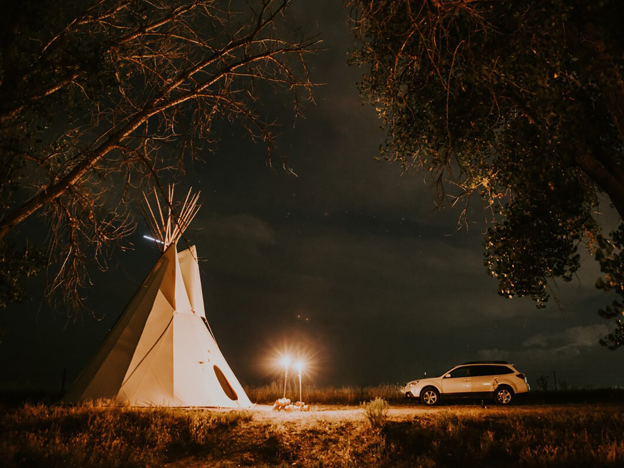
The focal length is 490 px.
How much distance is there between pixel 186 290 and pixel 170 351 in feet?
8.68

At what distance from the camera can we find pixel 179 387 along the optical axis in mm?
14393

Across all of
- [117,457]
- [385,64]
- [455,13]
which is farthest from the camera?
[117,457]

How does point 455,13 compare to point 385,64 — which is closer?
point 455,13

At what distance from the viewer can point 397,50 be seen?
9.22 meters

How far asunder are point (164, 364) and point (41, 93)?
9.01m

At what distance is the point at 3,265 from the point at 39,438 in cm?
428

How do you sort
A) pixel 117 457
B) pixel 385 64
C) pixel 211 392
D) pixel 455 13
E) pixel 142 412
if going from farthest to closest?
pixel 211 392 > pixel 142 412 > pixel 117 457 > pixel 385 64 > pixel 455 13

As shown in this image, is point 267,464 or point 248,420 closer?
point 267,464

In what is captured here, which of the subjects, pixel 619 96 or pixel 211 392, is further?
pixel 211 392

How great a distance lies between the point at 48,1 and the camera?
8.89m

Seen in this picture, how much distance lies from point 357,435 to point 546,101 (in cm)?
742

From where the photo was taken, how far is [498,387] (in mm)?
17830

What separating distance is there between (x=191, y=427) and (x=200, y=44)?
761 centimetres

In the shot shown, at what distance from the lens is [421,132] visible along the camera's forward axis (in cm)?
1019

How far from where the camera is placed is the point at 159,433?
394 inches

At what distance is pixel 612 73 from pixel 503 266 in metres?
4.81

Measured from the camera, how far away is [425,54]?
910 centimetres

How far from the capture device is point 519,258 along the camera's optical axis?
33.5ft

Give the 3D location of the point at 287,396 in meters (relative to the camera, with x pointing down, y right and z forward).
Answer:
(6.63, -1.01, 20.09)

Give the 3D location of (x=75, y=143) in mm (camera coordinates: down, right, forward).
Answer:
(-1544, -4025, 8473)

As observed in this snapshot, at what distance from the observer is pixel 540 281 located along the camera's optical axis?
10.1 m

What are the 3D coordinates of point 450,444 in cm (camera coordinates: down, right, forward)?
(431, 284, 998)
